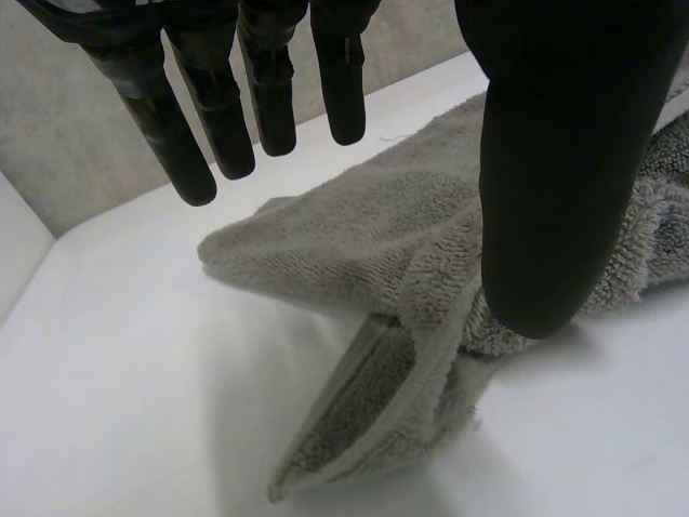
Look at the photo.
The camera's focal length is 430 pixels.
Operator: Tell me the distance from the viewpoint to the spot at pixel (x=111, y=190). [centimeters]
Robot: 63.2 centimeters.
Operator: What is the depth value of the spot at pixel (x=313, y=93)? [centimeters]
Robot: 66.9 centimeters.
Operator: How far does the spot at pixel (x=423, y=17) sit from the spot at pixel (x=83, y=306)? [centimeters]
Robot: 63.4 centimeters.
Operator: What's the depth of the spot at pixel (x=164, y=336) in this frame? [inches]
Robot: 11.3 inches.
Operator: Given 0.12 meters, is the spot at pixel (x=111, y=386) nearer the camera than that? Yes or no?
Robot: No.
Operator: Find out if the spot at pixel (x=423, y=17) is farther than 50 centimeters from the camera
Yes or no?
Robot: Yes.
